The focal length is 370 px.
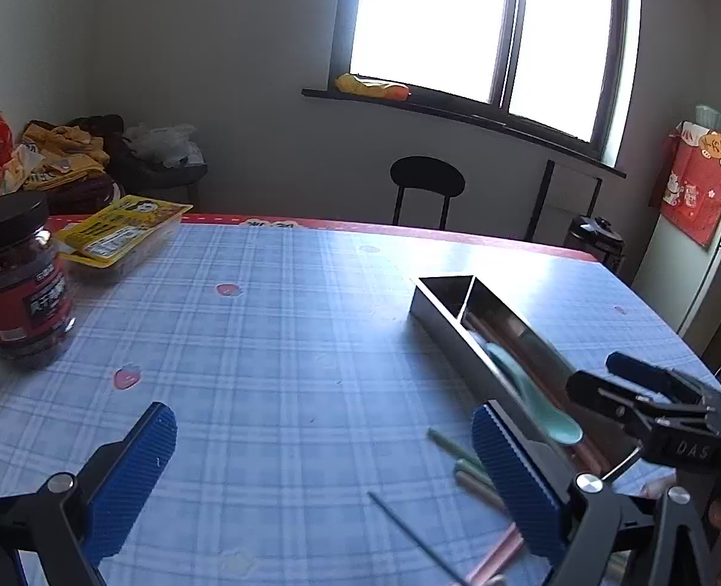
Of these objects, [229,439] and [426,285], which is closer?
[229,439]

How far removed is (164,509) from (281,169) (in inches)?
46.91

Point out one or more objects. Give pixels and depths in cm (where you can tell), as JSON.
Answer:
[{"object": "steel utensil tray", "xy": [452, 309]}, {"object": "checked tablecloth", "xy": [265, 352], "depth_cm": 32.0}, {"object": "thin dark stick", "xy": [431, 553], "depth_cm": 18.6}]

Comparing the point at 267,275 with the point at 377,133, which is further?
the point at 377,133

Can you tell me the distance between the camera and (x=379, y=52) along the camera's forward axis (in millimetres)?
1180

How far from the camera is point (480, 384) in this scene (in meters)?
0.305

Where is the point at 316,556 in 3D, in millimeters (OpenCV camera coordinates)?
(-22, 153, 175)

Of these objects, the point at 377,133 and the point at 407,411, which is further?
the point at 377,133

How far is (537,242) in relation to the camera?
62.59 inches

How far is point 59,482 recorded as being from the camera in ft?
0.175

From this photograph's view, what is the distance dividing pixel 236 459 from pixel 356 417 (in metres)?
0.098

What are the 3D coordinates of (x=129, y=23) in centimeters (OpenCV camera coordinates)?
(-74.6, -93.4, 82.1)

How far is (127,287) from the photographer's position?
0.360 m

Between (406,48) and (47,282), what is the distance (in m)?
1.407

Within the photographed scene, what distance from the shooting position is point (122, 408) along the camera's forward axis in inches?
9.10

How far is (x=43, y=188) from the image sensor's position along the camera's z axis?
537 millimetres

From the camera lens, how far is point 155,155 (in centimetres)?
88.0

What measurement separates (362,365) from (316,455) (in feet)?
0.344
